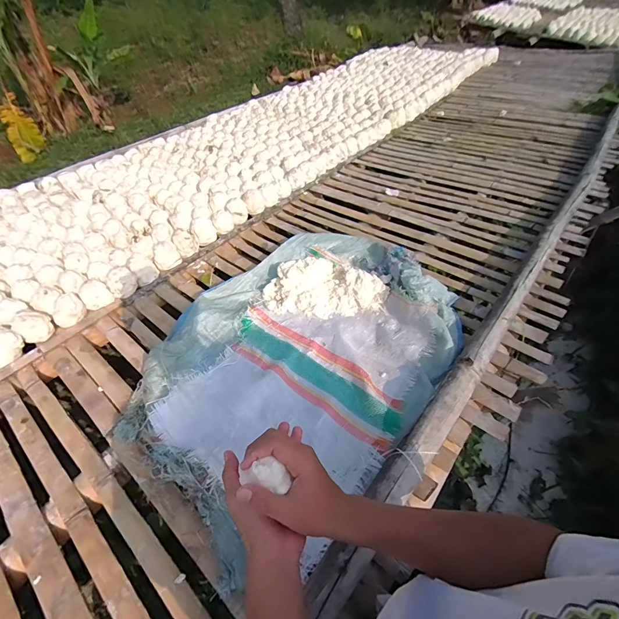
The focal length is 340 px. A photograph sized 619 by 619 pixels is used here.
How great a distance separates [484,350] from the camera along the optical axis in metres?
0.723

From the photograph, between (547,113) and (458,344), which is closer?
(458,344)

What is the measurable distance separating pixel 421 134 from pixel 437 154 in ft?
0.819

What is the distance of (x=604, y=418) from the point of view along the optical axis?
4.193 ft

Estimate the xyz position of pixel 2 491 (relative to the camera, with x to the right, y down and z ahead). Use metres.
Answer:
(-0.609, 0.360, 0.675)

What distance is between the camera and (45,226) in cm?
122.4

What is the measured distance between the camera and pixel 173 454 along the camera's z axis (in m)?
0.647

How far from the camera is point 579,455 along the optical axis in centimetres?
131.0

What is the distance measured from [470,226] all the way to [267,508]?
1.135m

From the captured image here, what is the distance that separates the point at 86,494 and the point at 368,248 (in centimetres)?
94.6

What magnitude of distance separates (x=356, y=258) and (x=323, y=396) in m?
0.479

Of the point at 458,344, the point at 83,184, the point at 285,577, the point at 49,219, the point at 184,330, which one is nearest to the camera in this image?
the point at 285,577

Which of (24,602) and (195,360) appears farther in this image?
(195,360)

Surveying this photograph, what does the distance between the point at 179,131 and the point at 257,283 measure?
1.261 m

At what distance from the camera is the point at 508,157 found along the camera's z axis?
4.991 ft

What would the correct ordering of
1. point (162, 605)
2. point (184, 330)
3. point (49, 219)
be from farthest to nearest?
1. point (49, 219)
2. point (184, 330)
3. point (162, 605)

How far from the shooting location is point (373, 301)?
0.963 meters

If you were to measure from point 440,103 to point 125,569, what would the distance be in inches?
95.87

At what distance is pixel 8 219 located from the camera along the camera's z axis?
1.257 metres

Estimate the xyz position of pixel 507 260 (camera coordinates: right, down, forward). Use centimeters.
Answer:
(60.2, -14.8, 103.5)

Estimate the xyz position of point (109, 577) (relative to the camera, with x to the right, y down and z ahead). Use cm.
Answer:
(-33.3, 44.6, 56.8)

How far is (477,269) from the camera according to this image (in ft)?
3.372

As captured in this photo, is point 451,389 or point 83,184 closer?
point 451,389
